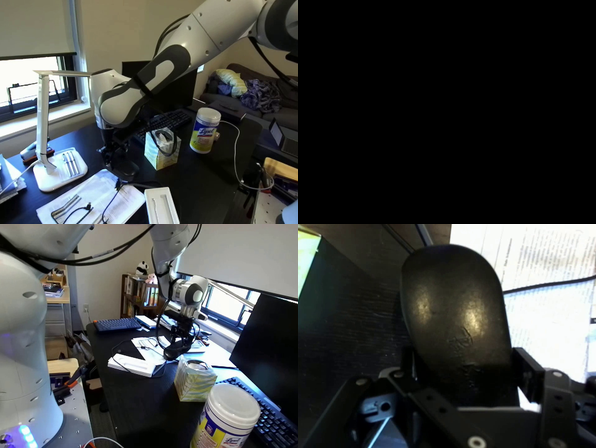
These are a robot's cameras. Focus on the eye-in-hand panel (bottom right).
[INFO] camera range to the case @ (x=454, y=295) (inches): 5.9
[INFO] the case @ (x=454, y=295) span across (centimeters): 6.6
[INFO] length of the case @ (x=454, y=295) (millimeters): 108
